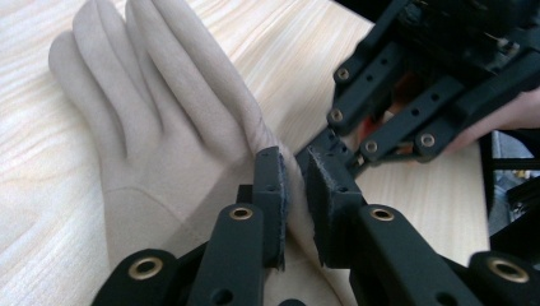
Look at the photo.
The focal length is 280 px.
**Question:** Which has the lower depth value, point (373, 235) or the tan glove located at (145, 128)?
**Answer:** point (373, 235)

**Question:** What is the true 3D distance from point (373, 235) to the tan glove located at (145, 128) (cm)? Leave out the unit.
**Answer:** 10.3

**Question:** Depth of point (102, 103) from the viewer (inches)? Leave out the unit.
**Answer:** 5.4

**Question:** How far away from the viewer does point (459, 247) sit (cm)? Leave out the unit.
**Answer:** 17.8

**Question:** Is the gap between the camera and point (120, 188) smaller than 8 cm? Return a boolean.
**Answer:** False

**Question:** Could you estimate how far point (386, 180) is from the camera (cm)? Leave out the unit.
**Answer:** 19.2

